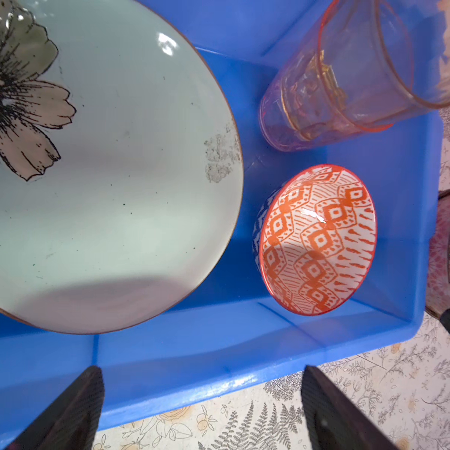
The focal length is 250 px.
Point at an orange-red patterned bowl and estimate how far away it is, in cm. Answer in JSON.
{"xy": [315, 228], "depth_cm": 25.5}
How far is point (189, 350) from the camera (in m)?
0.171
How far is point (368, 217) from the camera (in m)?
0.223
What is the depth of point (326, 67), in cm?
14.9
